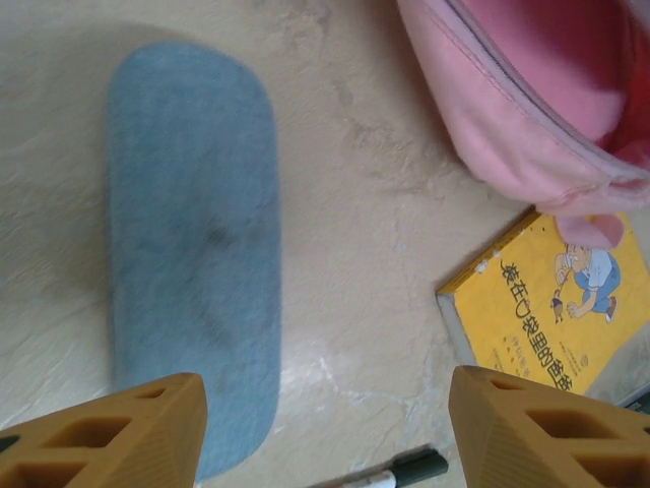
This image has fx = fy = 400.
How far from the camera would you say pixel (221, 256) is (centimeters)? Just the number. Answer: 13.8
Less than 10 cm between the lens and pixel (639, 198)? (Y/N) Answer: N
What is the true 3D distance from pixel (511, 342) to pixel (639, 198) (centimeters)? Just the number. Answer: 11.9
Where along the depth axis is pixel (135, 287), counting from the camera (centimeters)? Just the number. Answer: 12.5
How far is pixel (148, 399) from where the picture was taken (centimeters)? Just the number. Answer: 7.7
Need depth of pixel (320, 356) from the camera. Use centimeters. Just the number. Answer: 20.2
